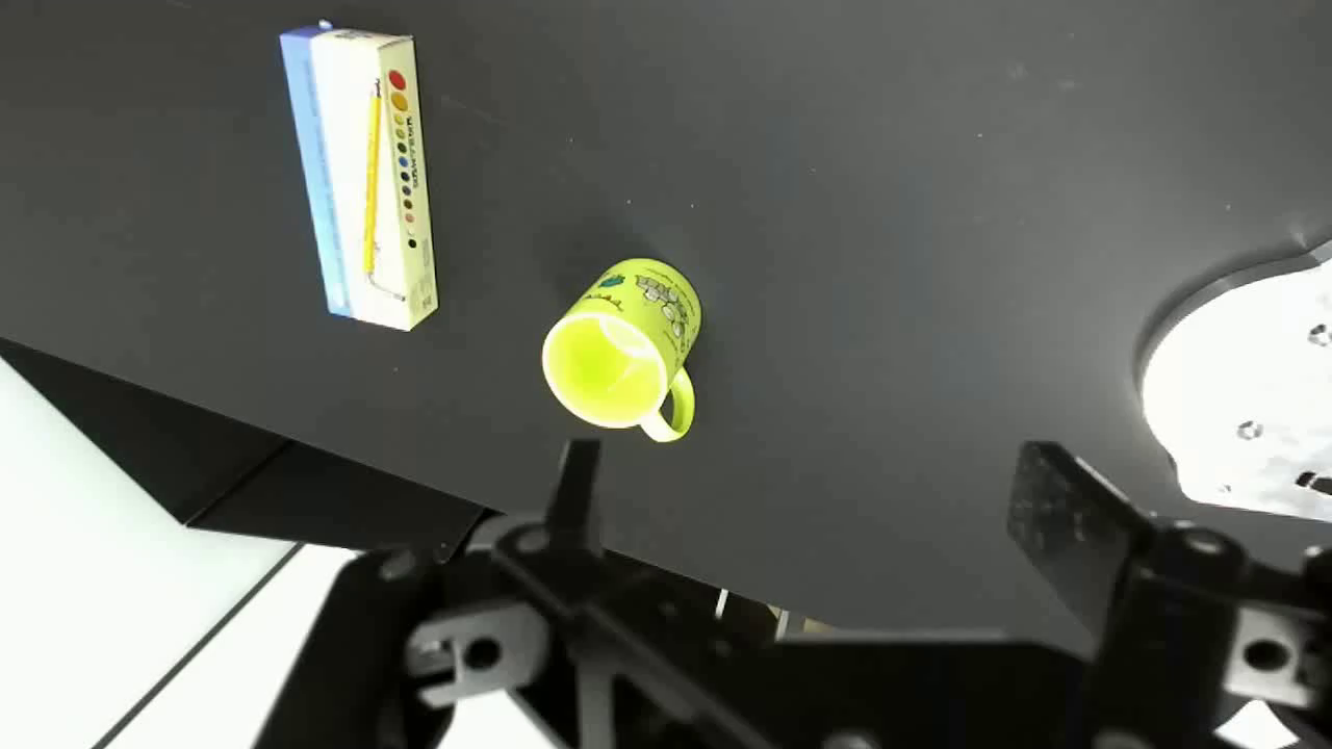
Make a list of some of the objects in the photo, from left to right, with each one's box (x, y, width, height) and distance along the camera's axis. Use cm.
pencil box: [280, 24, 158, 306], 50.8 cm
yellow mug: [542, 259, 159, 183], 54.5 cm
white plastic robot base: [1142, 243, 190, 278], 46.3 cm

